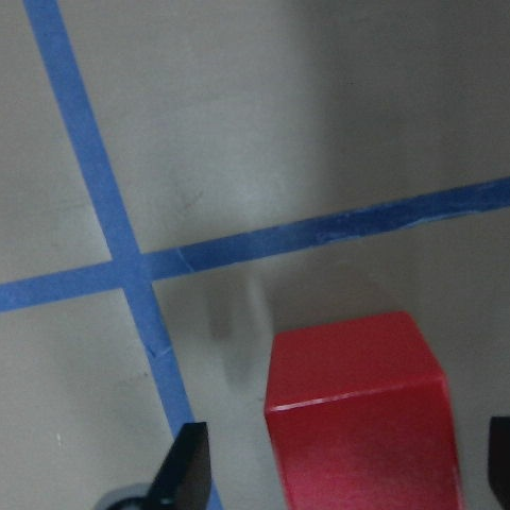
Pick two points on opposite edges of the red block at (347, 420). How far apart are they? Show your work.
Actual span ≈ 4.8 cm
Edges: (269, 430), (449, 408)
Span in the image = √((449 − 269)² + (430 − 408)²) = 181 px
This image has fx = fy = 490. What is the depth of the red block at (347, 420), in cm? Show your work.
Distance from the camera = focal length × actual span / span in the image = 490 × 4.8 / 181 = 13.0 cm
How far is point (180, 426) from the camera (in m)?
0.186
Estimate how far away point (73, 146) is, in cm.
15.7
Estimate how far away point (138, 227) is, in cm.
16.5
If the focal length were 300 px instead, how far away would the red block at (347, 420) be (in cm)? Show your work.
Distance from the camera = focal length × actual span / span in the image = 300 × 4.8 / 181 = 8.0 cm
